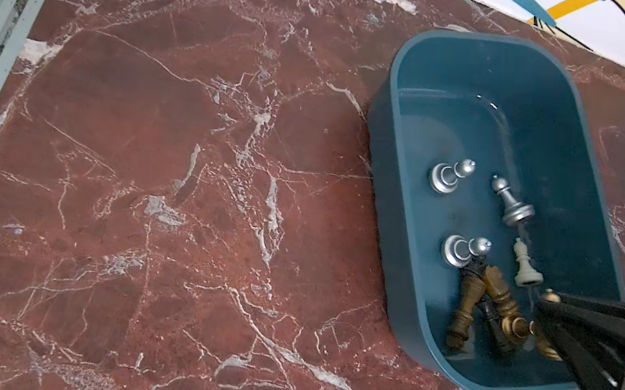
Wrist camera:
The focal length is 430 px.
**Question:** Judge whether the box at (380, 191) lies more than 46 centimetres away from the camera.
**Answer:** no

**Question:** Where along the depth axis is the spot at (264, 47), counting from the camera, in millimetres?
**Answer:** 373 millimetres

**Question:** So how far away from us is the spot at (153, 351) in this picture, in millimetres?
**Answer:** 284 millimetres

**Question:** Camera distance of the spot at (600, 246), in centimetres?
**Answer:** 35.7 centimetres

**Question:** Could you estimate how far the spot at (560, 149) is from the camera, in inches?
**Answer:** 15.3 inches

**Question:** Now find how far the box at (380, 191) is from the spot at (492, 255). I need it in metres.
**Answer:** 0.119 metres

